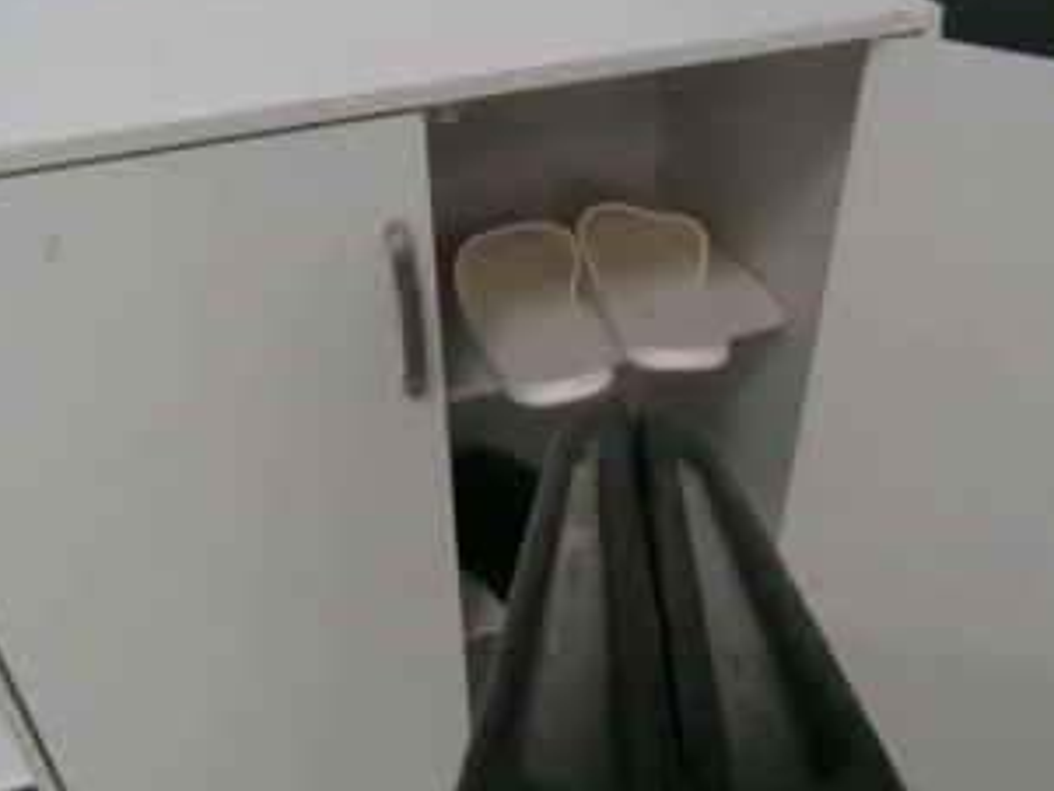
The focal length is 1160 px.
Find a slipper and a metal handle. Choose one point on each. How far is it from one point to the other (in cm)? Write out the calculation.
Slipper: at (639, 243), depth ≈ 64.8 cm
Metal handle: at (397, 229), depth ≈ 45.2 cm
Offset in the image plane ≈ 11.7 cm
Depth offset = 64.8 − 45.2 = 19.6 cm
Total distance = √(offset in the image plane² + depth offset²) = √(11.7² + 19.6²) = 22.8 cm
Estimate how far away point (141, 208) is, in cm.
41.0
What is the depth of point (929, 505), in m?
0.610
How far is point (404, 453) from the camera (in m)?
0.527
